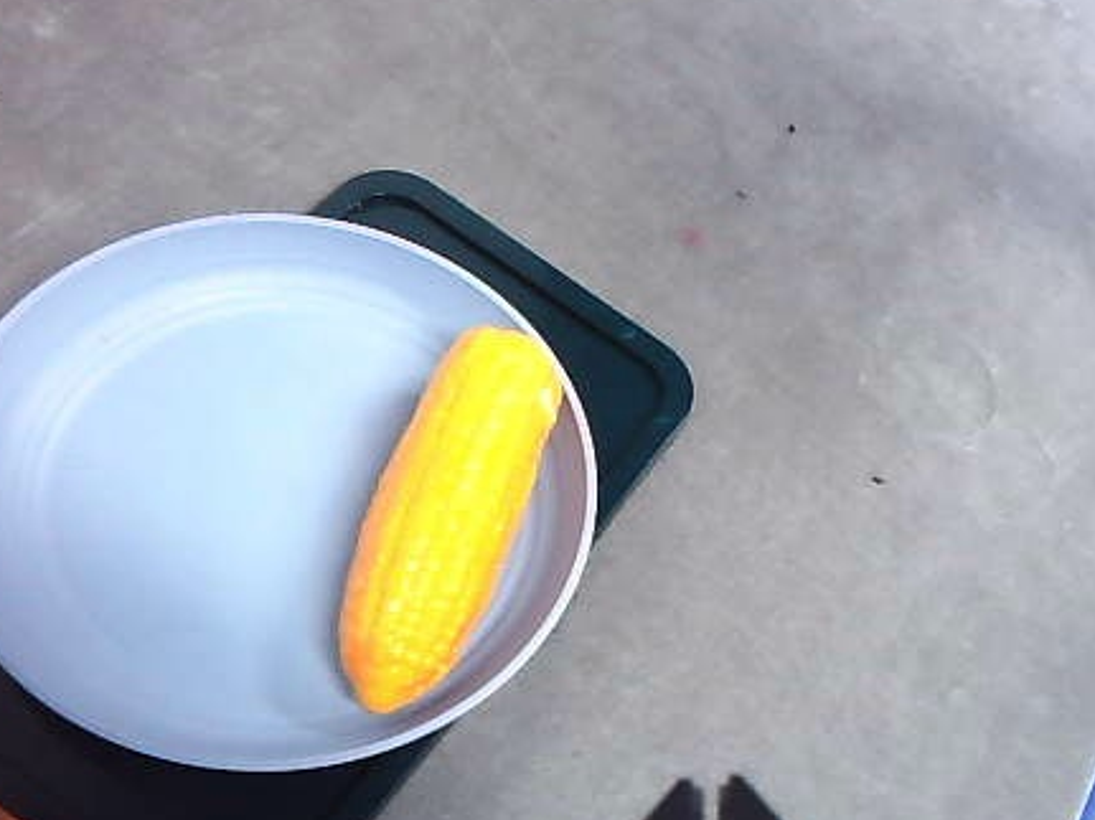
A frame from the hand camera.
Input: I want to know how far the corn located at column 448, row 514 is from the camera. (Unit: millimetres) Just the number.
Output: 379
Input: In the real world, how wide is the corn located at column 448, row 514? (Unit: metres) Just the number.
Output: 0.049
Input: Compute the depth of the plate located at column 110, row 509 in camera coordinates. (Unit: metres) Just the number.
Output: 0.384
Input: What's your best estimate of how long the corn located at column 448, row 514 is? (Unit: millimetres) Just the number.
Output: 142
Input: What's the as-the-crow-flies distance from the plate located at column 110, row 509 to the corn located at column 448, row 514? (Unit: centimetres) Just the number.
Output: 11.2
